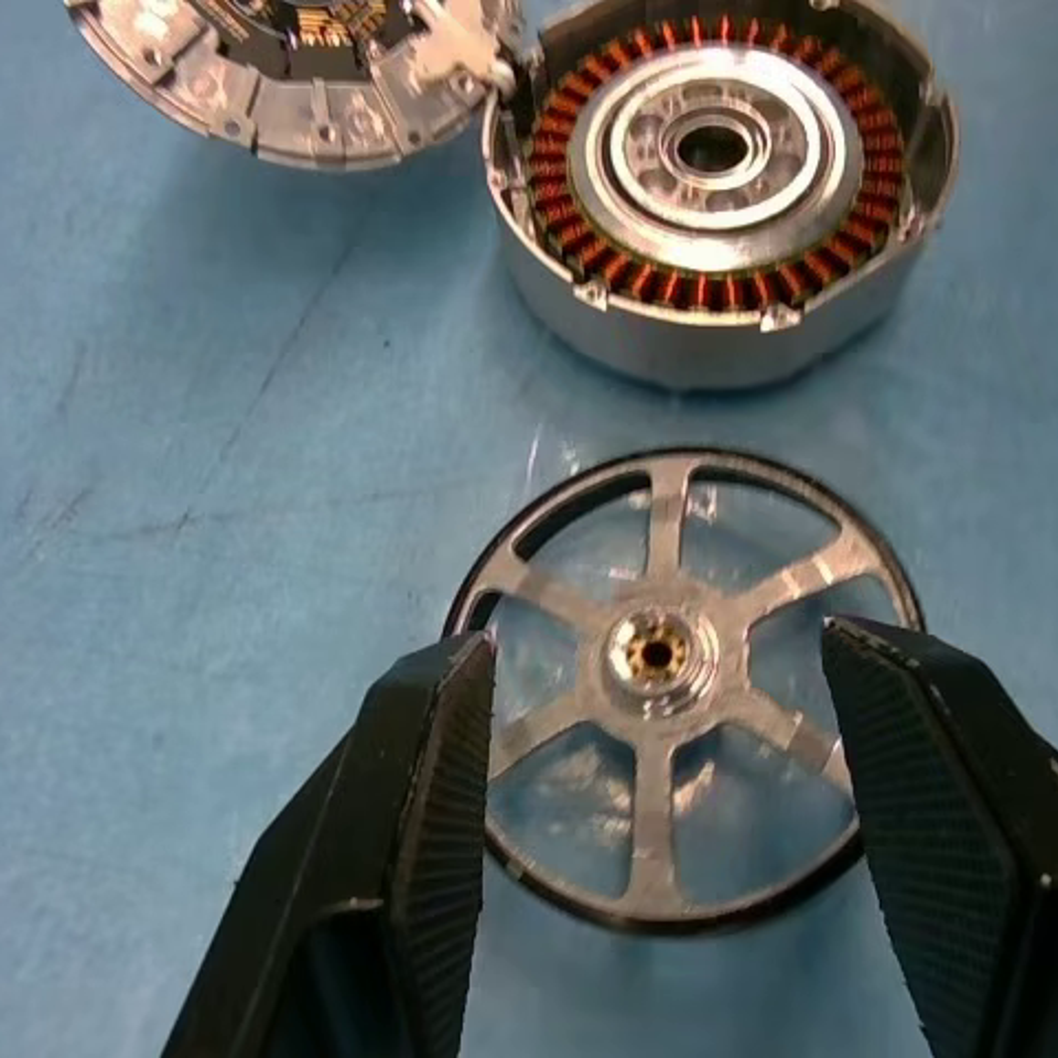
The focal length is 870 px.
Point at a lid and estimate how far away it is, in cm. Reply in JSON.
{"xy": [307, 82], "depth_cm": 16.8}
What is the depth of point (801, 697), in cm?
15.3
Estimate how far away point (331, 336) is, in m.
0.196
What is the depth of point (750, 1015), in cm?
13.2
